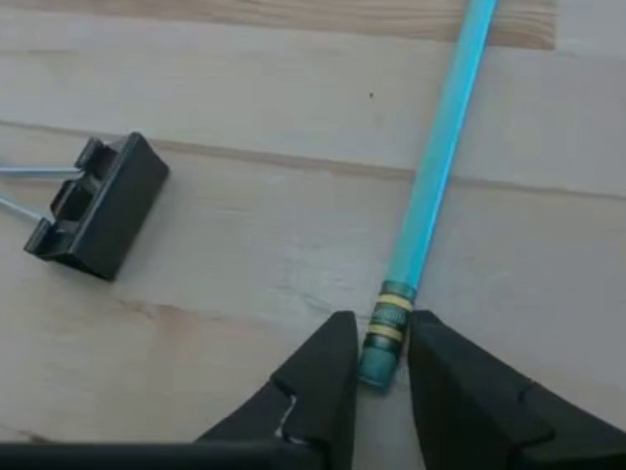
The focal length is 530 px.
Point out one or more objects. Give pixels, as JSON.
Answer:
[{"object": "black binder clip", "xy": [86, 199]}, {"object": "thin teal pencil", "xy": [437, 175]}]

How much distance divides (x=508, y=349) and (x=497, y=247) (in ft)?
0.060

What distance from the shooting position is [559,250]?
92 millimetres

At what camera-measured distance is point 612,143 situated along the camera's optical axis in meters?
0.099

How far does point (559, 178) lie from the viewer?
0.098 metres

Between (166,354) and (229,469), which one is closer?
(229,469)

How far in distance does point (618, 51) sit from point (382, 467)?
0.094 meters

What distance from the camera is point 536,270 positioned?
3.60 inches

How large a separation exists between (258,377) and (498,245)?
1.89 inches

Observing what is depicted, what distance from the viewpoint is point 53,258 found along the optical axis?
0.098 metres

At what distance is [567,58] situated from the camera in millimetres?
109

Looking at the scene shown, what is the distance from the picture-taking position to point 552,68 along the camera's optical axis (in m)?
0.108

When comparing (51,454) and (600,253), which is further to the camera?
(600,253)

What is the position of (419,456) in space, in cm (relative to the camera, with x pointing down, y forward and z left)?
(3.5, 8.4, -1.7)

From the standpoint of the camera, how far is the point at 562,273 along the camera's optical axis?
0.090 metres

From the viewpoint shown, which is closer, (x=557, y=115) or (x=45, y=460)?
(x=45, y=460)

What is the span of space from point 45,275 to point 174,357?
0.104 feet

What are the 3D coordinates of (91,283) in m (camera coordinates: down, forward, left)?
(0.009, 0.102, 0.042)
